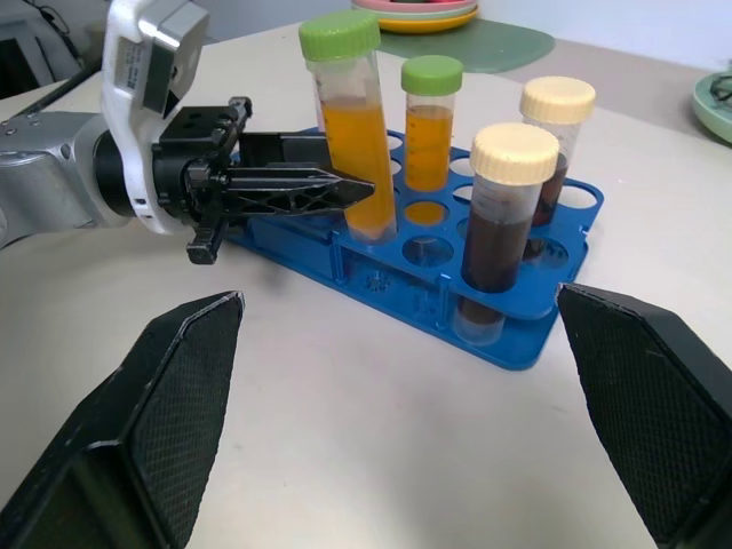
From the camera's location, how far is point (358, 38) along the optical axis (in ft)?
0.60

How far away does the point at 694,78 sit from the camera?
1.682ft

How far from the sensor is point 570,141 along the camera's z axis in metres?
0.22

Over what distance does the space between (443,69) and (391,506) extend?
0.22 meters

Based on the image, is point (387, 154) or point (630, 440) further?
point (387, 154)

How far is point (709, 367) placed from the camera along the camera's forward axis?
6.3 cm

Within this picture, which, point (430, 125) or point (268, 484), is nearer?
point (268, 484)

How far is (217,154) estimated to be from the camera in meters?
0.22

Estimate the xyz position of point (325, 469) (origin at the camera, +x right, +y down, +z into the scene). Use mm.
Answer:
(-15, 88, 201)

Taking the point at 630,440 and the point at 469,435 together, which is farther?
the point at 469,435

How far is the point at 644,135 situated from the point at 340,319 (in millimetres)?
355

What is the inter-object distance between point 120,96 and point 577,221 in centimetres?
24.1

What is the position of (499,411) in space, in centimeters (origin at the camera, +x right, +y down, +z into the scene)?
(6.8, 6.7, 21.9)

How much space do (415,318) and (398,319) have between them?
0.036 ft

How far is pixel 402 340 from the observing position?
25.5 cm

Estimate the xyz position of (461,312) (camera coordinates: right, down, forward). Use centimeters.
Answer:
(5.4, 2.0, 24.0)

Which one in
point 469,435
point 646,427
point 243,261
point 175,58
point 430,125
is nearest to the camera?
point 646,427

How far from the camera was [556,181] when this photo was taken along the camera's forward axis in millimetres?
238

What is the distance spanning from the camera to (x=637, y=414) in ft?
0.23

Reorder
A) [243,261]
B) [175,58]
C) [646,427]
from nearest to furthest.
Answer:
[646,427] → [175,58] → [243,261]

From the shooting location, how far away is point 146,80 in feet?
0.61

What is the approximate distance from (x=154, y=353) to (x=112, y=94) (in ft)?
0.54

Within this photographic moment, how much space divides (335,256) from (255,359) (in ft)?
0.24
